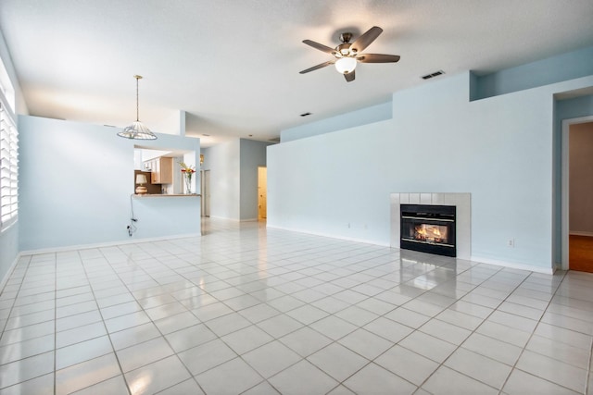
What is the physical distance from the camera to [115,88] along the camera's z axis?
16.6 ft

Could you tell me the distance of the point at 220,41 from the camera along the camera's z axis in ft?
11.3

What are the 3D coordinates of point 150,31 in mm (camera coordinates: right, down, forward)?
(-1727, -1963, 3252)

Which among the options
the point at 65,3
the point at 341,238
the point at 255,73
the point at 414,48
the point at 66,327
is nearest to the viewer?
the point at 66,327

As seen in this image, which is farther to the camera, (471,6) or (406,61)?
(406,61)

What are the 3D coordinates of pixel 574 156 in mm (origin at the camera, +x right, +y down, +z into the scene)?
(6793, -998, 6727)

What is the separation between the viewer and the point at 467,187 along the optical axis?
175 inches

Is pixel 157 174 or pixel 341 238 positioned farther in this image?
pixel 157 174

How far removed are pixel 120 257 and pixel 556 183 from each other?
6.94 m

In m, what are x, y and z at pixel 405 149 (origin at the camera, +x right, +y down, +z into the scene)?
(2.05, -0.91, 5.18)

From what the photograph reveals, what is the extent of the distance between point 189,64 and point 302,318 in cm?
385

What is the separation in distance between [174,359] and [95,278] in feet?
8.18

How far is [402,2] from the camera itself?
9.00 ft

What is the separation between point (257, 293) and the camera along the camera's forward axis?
3.00 metres

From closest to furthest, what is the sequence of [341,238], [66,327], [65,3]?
1. [66,327]
2. [65,3]
3. [341,238]

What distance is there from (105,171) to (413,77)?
6.11m

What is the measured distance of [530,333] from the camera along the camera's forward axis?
2.17m

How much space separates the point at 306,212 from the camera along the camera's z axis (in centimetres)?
745

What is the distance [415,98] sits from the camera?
5086mm

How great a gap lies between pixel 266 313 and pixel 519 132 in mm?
4237

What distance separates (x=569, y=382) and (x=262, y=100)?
18.7ft

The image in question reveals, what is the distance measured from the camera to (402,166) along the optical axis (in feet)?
17.2

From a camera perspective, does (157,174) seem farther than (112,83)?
Yes
